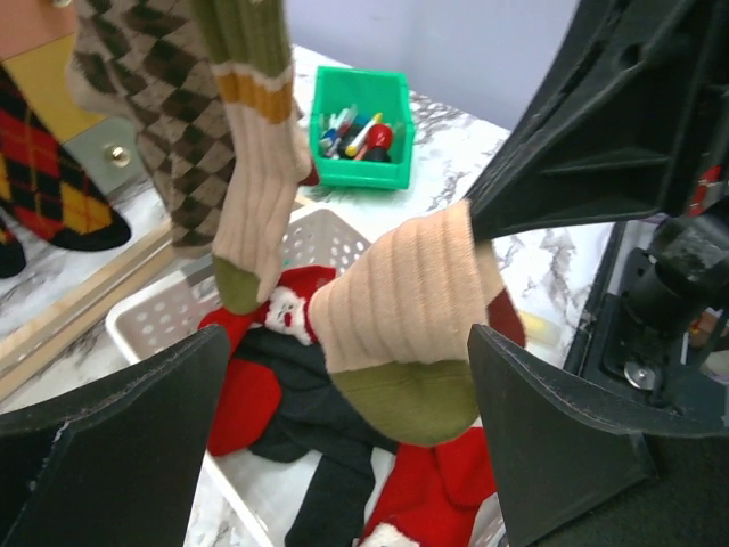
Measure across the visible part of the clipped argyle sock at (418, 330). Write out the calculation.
Physical size ≈ 8.8 cm
Edges: (382, 236), (458, 435)
Size in the image = √((458 − 382)² + (435 − 236)²) = 213 px
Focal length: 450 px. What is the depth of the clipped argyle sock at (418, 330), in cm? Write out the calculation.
Distance = focal length × physical size / size in the image = 450 × 8.8 / 213 = 18.6 cm
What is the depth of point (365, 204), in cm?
54.6
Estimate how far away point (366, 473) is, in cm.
33.2
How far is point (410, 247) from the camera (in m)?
0.174
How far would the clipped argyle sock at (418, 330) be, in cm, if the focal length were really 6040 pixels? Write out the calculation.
Distance = focal length × physical size / size in the image = 6040 × 8.8 / 213 = 249.5 cm
